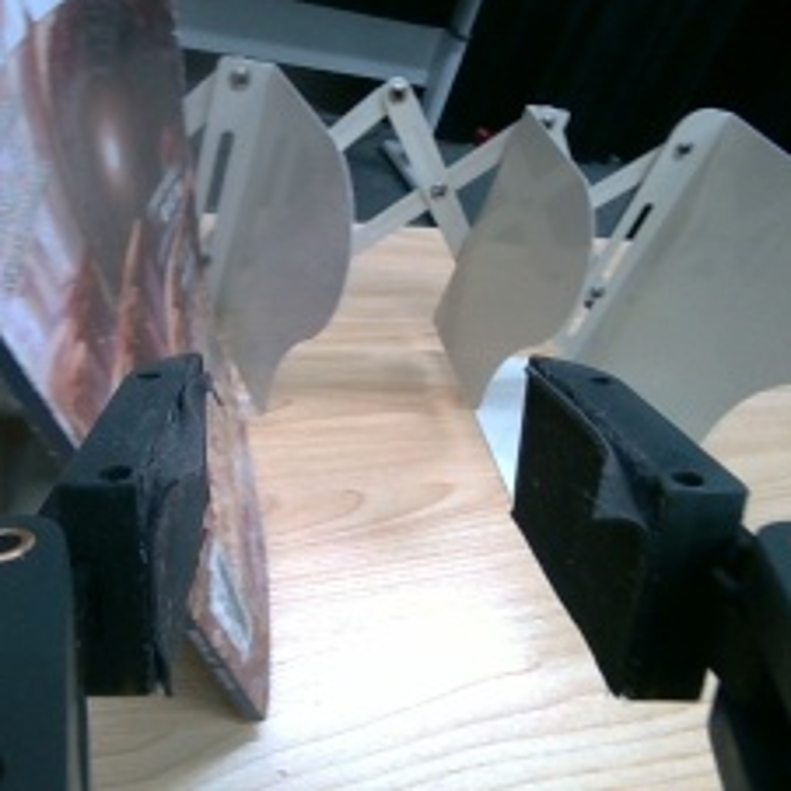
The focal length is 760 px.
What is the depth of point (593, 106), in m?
2.511
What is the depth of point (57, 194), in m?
0.198
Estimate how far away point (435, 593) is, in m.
0.329
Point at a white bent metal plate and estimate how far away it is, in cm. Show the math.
Pixel: (271, 166)
Endpoints: (261, 64), (291, 346)
Apparent size = sqrt((291 - 261)^2 + (346 - 64)^2) = 284 px
Physical size ≈ 11.7 cm
Depth = focal length * physical size / apparent size = 760 * 11.7 / 284 = 31.3 cm
